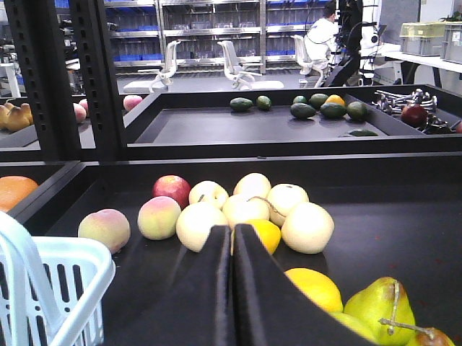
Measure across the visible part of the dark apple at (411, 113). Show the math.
Physical span ≈ 7.8 cm
Opposite edges: (403, 109), (426, 120)
Span in the image = √((426 - 403)² + (120 - 109)²) = 25 px
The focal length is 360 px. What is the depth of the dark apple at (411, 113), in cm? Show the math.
Depth = focal length · physical span / span in the image = 360 · 7.8 / 25 = 112.3 cm
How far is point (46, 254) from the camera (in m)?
0.364
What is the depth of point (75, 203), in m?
0.685
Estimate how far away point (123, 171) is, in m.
0.797
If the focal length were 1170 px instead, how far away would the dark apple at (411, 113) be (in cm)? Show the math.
Depth = focal length · physical span / span in the image = 1170 · 7.8 / 25 = 365.0 cm
